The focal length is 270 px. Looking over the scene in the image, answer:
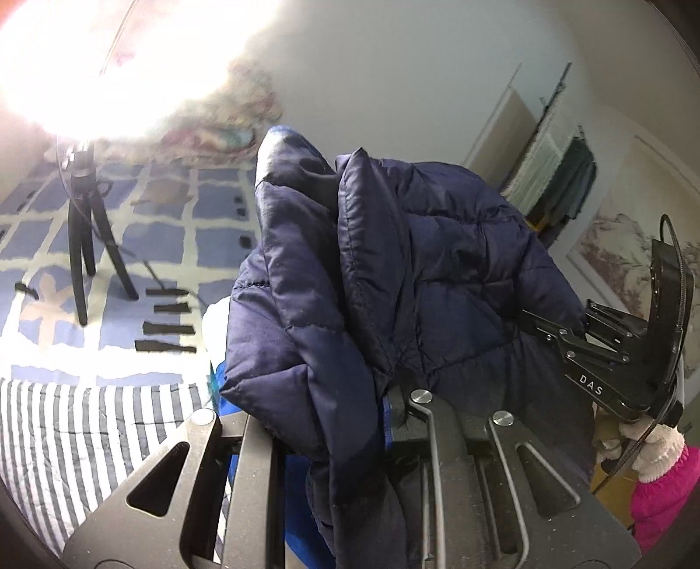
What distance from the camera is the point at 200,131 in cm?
51.7

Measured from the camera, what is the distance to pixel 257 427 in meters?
0.070

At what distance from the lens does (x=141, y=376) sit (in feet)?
0.708

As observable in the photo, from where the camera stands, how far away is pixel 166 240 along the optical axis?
369mm

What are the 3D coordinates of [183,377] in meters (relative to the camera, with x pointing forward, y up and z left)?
(0.243, -0.108, 0.186)

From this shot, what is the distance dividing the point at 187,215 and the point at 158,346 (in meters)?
0.286

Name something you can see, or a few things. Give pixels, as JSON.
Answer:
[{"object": "navy puffer jacket", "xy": [393, 271]}]

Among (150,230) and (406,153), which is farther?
(406,153)

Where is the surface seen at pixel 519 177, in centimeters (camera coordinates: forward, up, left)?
(129.5, 61.3, -101.5)

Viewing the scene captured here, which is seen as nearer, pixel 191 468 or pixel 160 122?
pixel 191 468

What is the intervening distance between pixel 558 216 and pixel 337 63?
1.687 metres

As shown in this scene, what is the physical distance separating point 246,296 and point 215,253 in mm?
346

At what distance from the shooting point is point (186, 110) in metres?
0.453

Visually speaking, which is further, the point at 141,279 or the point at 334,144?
the point at 334,144

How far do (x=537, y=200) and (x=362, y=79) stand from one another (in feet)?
4.678

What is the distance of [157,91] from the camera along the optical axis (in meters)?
0.375

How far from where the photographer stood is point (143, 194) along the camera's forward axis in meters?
0.409

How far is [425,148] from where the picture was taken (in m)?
1.386
